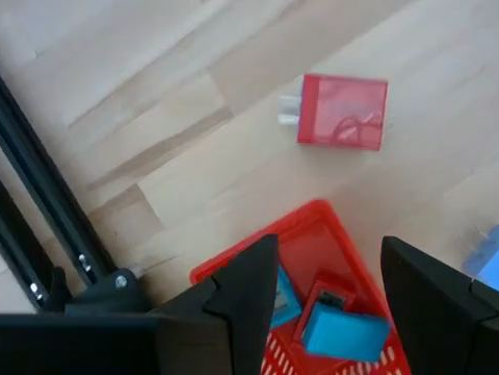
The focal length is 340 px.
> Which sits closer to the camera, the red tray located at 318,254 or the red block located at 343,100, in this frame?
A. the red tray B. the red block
B
